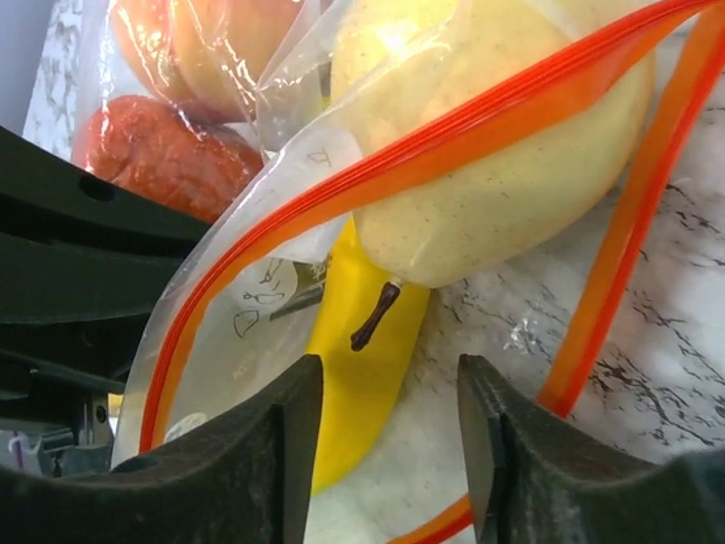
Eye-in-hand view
1. In the camera's view, shifting the gripper which way, left or right, would widen the sideways gap to the red-orange tomato located at (137,144)?
1. left
2. right
2
2. If the red-orange tomato located at (137,144) and the banana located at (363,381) swapped places, would the red-orange tomato located at (137,144) end up farther left in the picture?
1. no
2. yes
1
